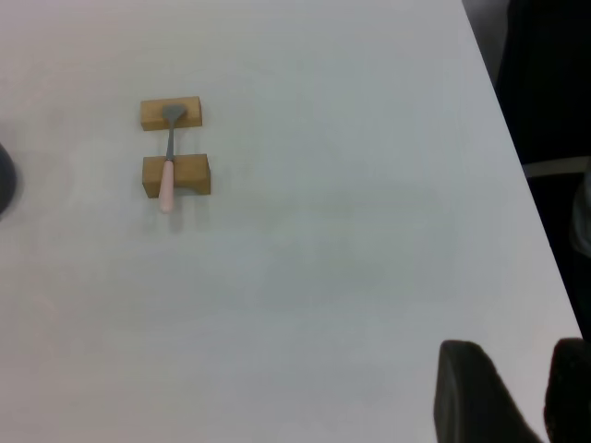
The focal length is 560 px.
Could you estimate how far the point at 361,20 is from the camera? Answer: Approx. 68.5 cm
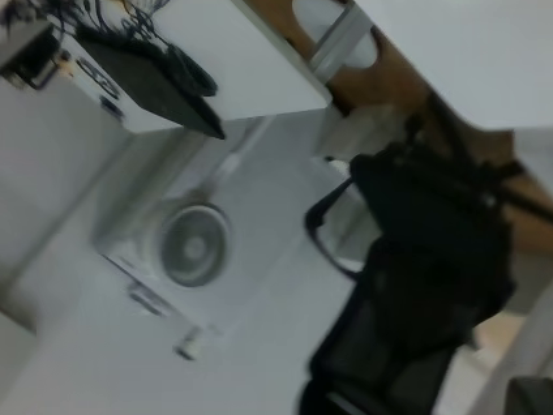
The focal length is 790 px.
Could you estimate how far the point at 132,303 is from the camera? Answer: Approx. 317.3 cm
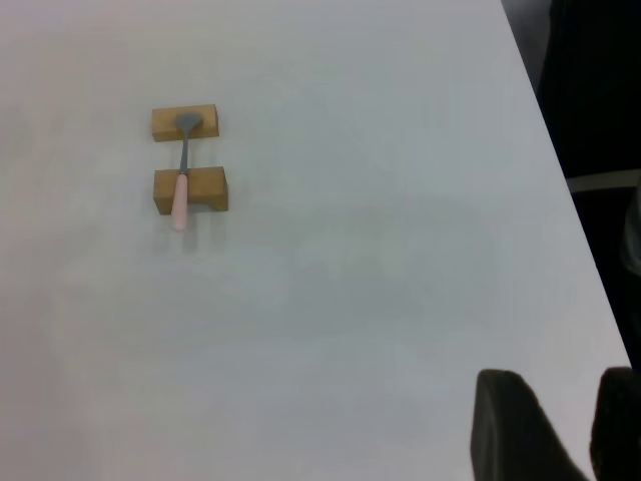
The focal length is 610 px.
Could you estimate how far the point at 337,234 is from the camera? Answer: Approx. 54.6 cm
